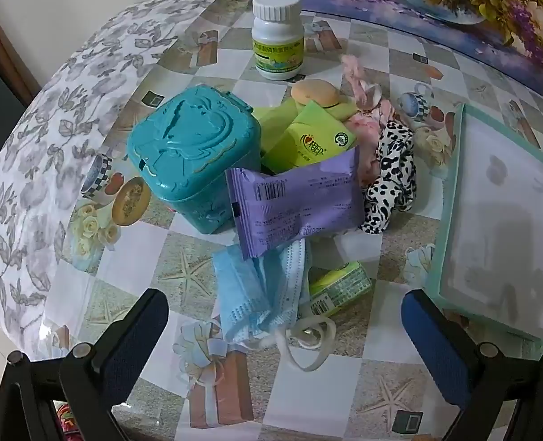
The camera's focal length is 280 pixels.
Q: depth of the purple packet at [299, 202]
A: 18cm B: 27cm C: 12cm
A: A
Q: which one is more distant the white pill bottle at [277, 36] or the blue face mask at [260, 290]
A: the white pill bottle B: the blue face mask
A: A
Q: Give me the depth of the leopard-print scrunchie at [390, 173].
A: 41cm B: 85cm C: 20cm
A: C
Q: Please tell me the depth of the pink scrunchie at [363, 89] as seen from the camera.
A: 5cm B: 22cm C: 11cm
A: B
